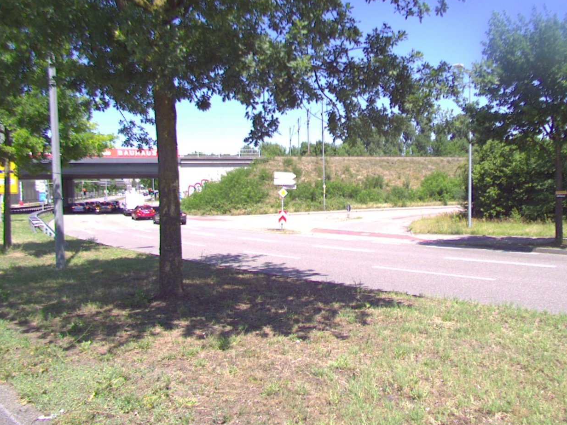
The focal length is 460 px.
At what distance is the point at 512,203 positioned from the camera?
85.5 feet

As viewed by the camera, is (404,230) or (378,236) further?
(404,230)

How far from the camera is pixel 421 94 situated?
5215 millimetres

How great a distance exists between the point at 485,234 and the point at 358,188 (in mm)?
34280

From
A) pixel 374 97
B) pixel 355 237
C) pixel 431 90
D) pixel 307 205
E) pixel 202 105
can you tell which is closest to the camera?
pixel 431 90

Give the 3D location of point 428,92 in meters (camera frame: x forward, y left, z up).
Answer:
(4.59, -1.50, 1.21)

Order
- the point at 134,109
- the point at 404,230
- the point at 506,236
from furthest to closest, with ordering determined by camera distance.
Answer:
1. the point at 404,230
2. the point at 506,236
3. the point at 134,109

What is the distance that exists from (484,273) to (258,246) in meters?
10.3

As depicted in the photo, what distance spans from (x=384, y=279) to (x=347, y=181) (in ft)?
158

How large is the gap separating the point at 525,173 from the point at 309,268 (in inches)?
774

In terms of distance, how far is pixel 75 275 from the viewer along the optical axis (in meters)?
10.2

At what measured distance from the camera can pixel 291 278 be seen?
393 inches

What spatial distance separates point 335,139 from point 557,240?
14940 mm

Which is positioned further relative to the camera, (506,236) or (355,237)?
(355,237)

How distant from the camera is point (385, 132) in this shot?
584 centimetres

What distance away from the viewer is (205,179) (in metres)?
59.9

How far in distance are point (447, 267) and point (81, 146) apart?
11066mm

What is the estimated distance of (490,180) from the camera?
26974 mm

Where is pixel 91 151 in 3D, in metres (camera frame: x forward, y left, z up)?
(14.58, 5.76, 1.82)

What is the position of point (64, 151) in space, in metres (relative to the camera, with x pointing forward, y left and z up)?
(14.12, 6.34, 1.75)

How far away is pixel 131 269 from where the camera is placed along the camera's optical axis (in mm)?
11144

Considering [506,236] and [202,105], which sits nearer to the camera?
[202,105]

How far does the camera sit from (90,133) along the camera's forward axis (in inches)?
639
